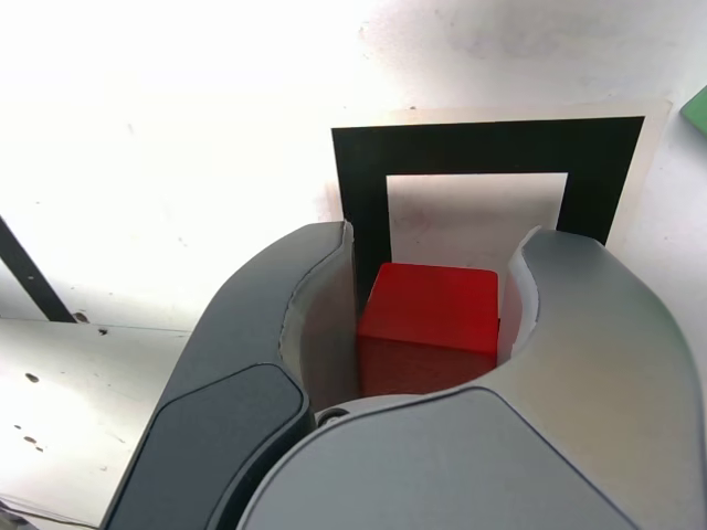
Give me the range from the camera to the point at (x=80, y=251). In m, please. Approximately 0.211 m.
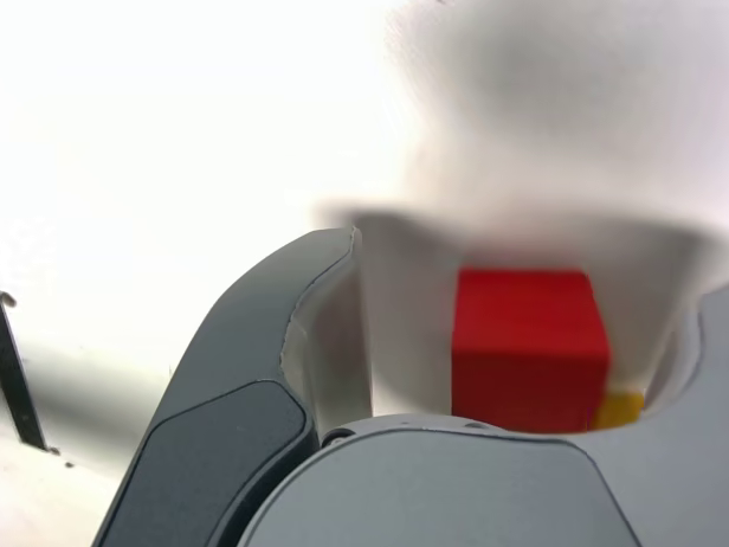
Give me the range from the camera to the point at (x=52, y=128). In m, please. Approximately 0.161 m.
